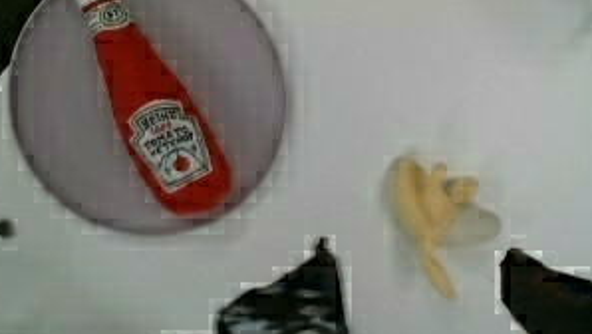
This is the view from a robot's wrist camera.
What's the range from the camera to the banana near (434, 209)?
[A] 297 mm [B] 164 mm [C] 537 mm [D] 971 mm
[C]

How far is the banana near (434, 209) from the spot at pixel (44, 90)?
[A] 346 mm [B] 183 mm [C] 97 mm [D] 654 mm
[A]

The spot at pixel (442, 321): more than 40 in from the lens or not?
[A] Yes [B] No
[B]

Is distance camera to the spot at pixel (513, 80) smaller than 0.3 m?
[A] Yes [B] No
[B]

